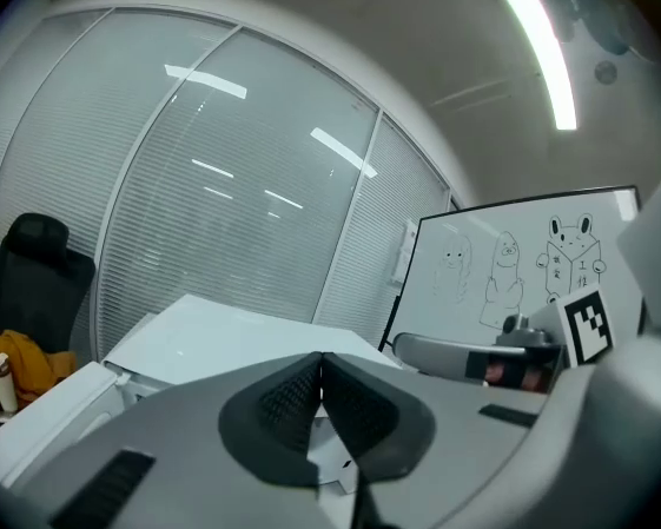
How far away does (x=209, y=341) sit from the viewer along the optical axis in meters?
0.213

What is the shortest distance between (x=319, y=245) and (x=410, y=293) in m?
0.658

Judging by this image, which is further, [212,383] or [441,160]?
[441,160]

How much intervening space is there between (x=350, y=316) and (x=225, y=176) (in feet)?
3.376

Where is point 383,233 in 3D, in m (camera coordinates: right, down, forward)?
(0.360, -0.208, 1.183)

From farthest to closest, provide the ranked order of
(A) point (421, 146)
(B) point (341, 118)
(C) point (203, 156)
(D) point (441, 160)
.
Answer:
(D) point (441, 160)
(A) point (421, 146)
(B) point (341, 118)
(C) point (203, 156)

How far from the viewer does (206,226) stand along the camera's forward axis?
0.644 meters

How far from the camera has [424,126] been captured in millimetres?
1381

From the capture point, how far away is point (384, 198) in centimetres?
115.9

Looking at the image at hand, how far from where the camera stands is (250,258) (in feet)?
2.493

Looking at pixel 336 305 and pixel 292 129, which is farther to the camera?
pixel 336 305

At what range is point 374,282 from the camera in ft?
3.873

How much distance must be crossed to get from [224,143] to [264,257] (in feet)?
1.841

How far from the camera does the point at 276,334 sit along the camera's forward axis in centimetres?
32.4

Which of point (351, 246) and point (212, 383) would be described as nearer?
point (212, 383)

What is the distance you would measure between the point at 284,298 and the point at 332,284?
11.46 inches

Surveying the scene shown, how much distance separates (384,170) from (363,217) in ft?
1.333

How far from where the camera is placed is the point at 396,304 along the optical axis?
46.21 inches

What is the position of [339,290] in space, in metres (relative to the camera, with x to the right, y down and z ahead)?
(0.056, 0.153, 1.041)

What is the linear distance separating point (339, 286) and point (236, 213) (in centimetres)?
67.6

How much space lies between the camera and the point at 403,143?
122.9cm

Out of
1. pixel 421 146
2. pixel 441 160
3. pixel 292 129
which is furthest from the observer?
pixel 441 160

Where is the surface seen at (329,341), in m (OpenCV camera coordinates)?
(-0.001, 0.171, 0.377)
